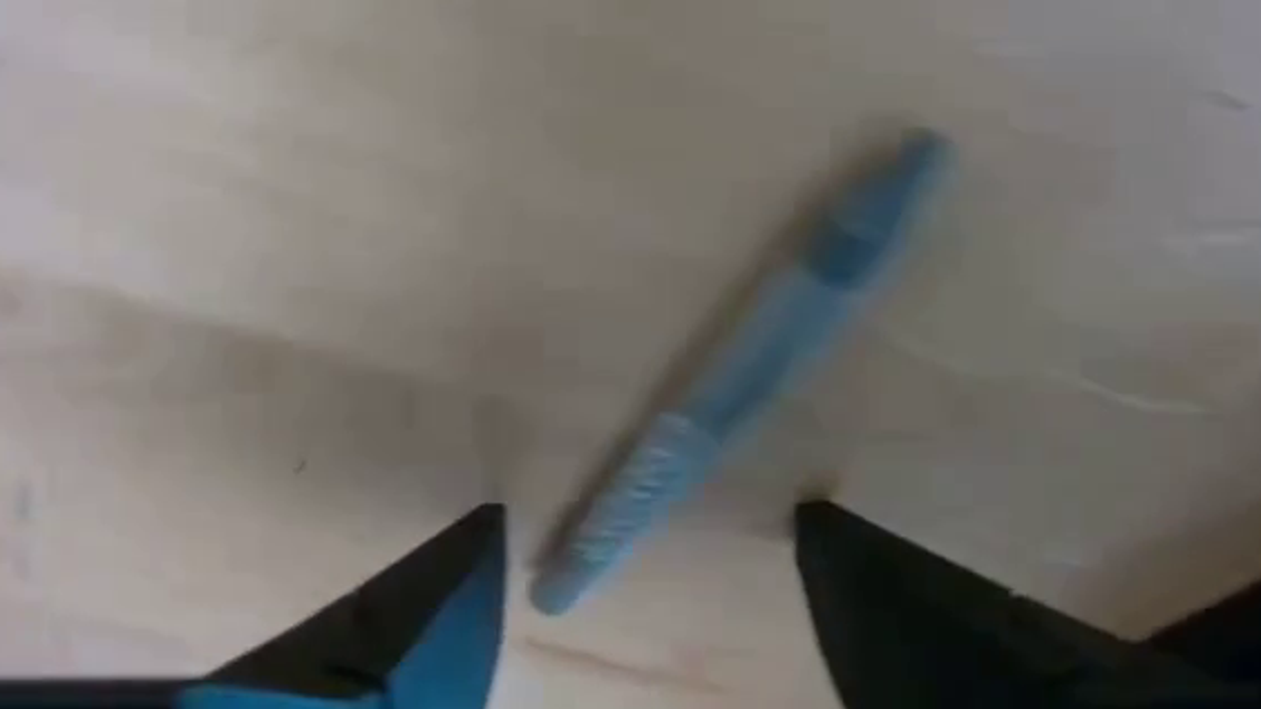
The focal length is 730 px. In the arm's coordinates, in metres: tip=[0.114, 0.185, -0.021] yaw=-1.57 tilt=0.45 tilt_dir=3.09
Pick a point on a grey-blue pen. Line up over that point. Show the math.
Grey-blue pen: at (723, 367)
Spot straight below the gripper: (651, 527)
Error right in the picture ≈ 0.007 m
Error up in the picture ≈ 0.028 m
Picture right, in the arm's axes = (cos(yaw), sin(yaw)) = (cos(-1.57), sin(-1.57)) = (0.001, -1.000)
Picture up, in the arm's axes = (-sin(yaw), cos(yaw)) = (1.000, 0.001)
Move = error right × picture right + error up × picture up = 0.007 × (0.001, -1.000) + 0.028 × (1.000, 0.001) = (0.028, -0.007) m
Target = tip + move = (0.114, 0.185) + (0.028, -0.007) = (0.142, 0.178) m
Length of the move = √(0.028² + (-0.007)²) = 0.029 m
Lined up to begin with (within 0.02 m)? 0.029 ≥ 0.02, so no
